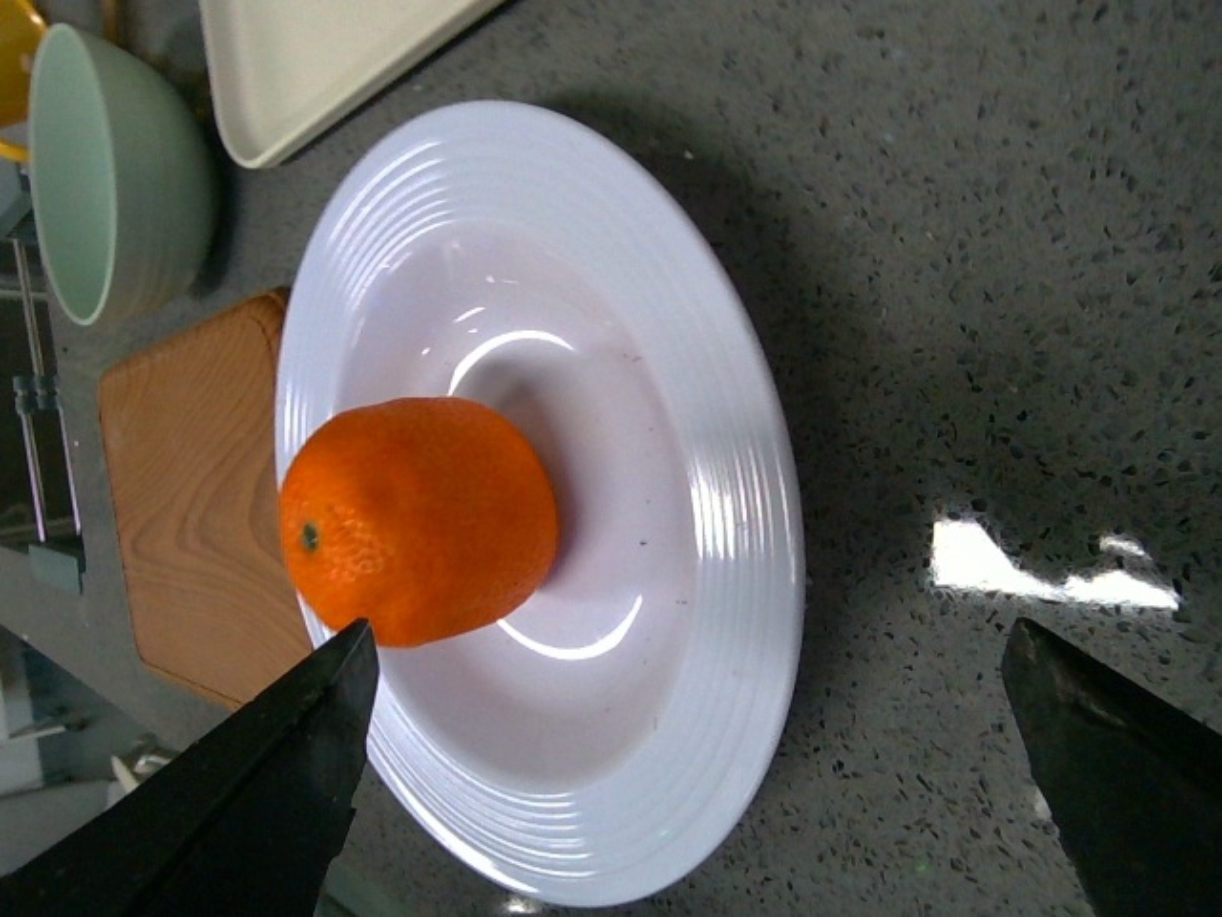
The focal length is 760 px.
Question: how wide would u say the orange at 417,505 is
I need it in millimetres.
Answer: 75mm.

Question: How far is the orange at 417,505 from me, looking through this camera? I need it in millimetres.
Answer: 188mm.

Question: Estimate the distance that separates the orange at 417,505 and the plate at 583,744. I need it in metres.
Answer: 0.084m.

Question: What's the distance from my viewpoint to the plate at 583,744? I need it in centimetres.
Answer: 21.4cm.

